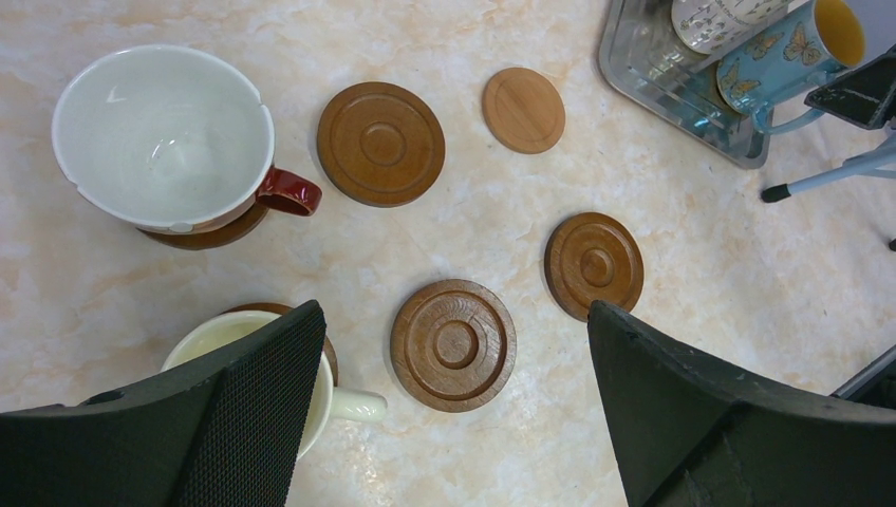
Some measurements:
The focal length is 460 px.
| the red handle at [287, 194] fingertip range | 18.3 centimetres |
